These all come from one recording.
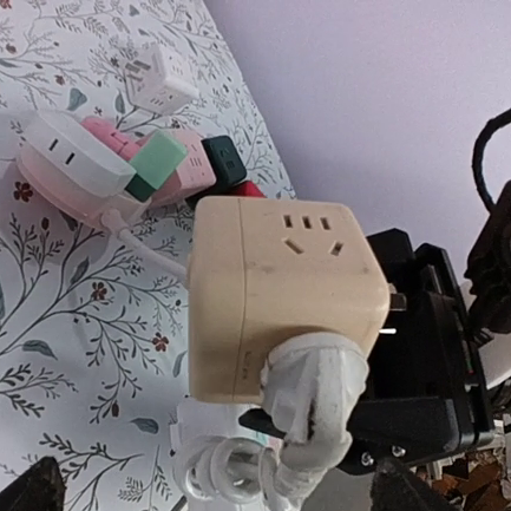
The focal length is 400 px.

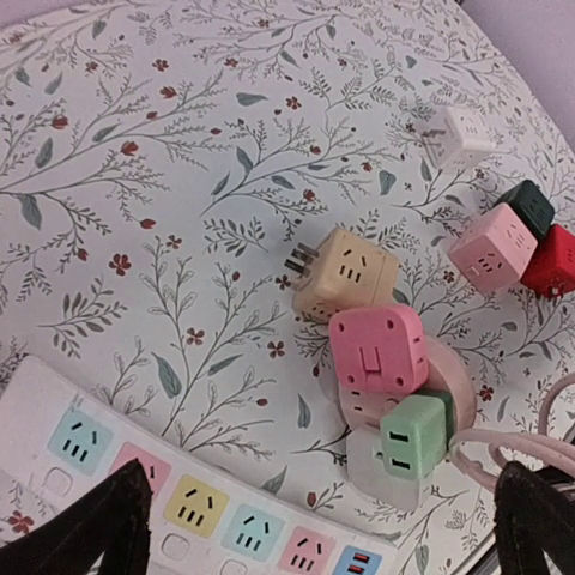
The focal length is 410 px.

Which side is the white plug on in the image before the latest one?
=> left
